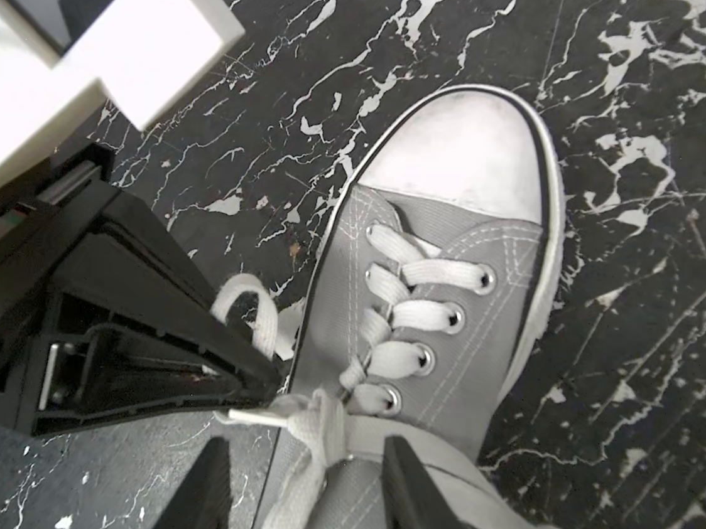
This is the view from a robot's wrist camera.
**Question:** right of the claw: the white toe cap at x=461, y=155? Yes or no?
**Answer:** yes

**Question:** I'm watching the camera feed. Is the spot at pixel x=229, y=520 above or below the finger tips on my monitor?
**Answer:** below

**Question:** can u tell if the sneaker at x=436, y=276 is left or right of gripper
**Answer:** right

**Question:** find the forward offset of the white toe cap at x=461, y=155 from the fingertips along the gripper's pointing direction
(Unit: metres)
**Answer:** 0.089m

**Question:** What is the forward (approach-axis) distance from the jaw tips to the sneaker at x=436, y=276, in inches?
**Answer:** 2.3in

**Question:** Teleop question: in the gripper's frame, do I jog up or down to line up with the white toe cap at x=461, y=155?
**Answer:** up

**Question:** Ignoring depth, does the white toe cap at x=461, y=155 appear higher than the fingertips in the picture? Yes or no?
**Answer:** yes

